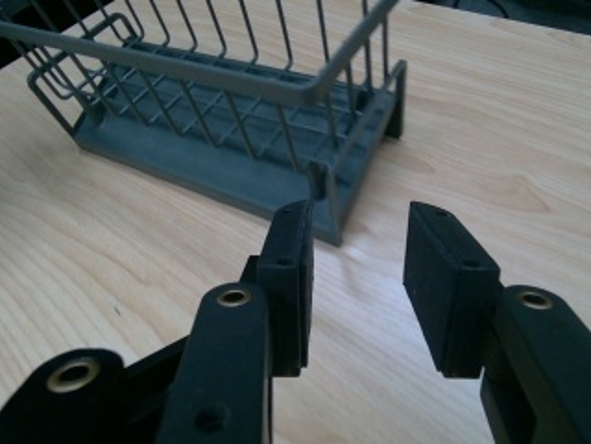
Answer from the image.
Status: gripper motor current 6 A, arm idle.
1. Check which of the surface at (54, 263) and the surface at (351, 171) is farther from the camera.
the surface at (54, 263)
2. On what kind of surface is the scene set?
The scene is set on a light-coloured surface with a wood-grain pattern.
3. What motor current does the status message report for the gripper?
The status message reports a gripper motor current of 6 A.
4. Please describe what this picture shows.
The picture shows the open, dark jaws of a gripper in front of a grey wire rack with a tray at its base, standing on a light wood-grain surface.
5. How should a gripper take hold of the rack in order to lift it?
It should close gently but firmly on a sturdy part of the rim and keep the rack level while lifting.
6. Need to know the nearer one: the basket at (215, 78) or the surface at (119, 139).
the basket at (215, 78)
